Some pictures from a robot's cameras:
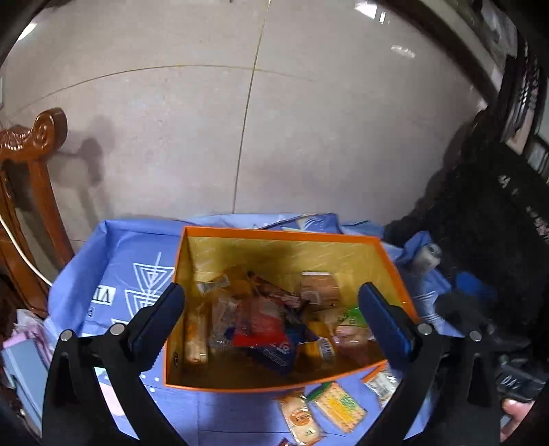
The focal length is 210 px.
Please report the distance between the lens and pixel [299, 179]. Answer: 40.6 centimeters
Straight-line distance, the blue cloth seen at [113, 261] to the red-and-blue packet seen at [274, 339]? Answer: 33.9 centimeters
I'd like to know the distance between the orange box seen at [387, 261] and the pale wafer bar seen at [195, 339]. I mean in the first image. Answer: 32.8 centimeters
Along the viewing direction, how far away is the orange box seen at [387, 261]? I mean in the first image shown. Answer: 32.5 centimeters
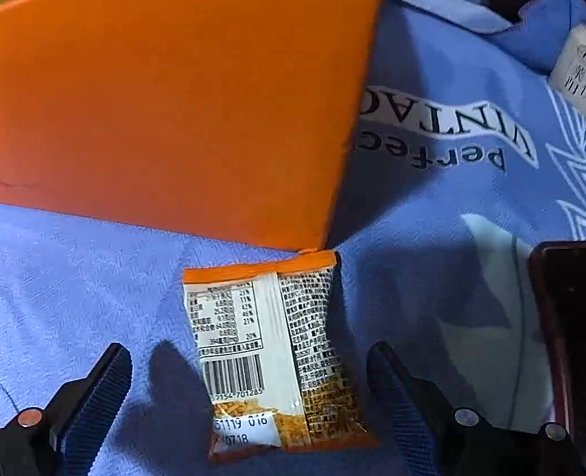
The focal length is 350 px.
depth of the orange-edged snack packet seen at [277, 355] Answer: 11.1 centimeters
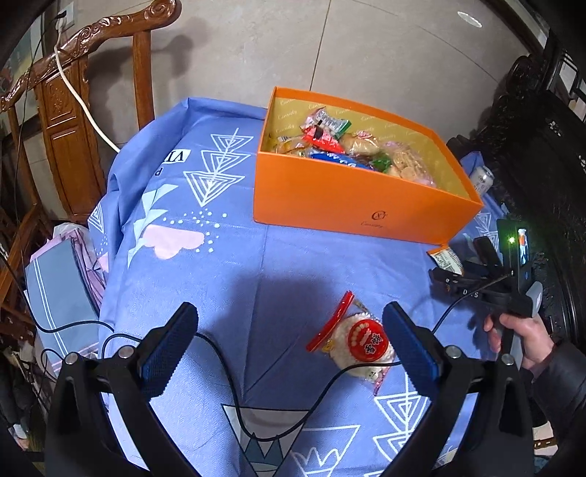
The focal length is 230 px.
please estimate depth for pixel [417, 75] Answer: 35.7 centimeters
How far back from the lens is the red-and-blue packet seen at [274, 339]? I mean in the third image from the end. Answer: 22.3 centimeters
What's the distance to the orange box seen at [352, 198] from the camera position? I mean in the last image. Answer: 25.5 centimeters
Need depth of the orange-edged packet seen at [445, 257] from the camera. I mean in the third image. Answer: 30.8 centimeters
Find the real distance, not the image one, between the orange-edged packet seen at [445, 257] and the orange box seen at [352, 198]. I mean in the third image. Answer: 20.6 centimeters
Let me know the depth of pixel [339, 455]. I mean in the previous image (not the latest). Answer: 10.9 centimeters
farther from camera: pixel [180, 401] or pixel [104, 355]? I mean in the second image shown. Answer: pixel [180, 401]
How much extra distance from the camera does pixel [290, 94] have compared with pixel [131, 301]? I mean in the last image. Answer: 11.5 centimeters
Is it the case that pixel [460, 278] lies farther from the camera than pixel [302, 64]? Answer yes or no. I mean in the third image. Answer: no
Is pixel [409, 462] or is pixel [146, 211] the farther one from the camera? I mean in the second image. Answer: pixel [146, 211]
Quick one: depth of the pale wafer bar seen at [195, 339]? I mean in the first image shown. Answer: 24.2 centimeters
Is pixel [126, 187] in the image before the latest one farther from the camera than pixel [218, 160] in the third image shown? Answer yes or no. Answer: no
